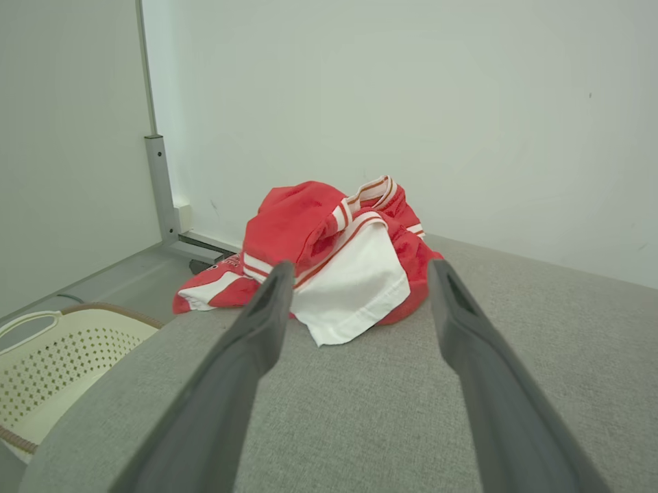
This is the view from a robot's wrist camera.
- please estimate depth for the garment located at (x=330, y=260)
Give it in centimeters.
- Somewhere near 28.1cm.
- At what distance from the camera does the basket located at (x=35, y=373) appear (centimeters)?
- It's 63.0cm away.
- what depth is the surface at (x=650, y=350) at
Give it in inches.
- Around 10.8in.
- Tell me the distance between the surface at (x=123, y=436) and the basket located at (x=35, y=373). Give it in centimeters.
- About 55.9cm apart.
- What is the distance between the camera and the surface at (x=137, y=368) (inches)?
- Somewhere near 11.8in.
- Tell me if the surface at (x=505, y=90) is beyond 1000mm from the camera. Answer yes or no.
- No.
